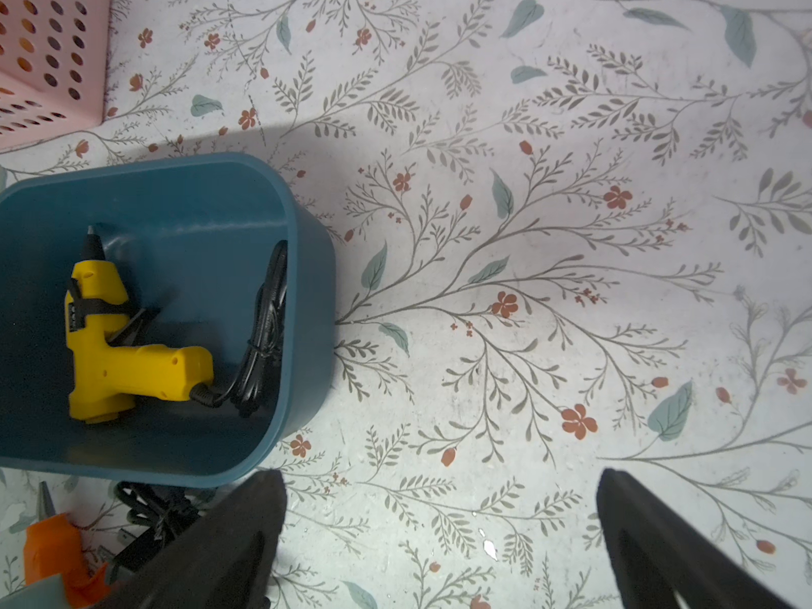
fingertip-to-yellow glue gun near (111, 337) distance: 10.9 inches
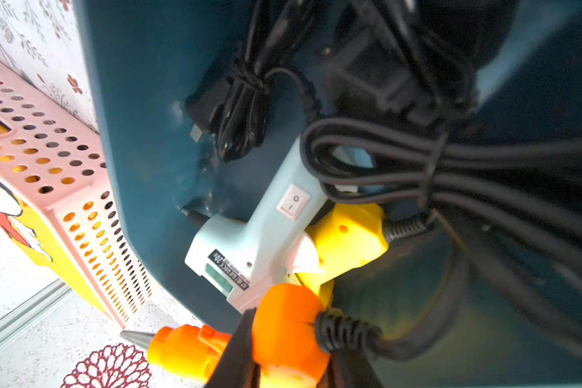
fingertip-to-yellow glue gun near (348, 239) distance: 1.8 inches
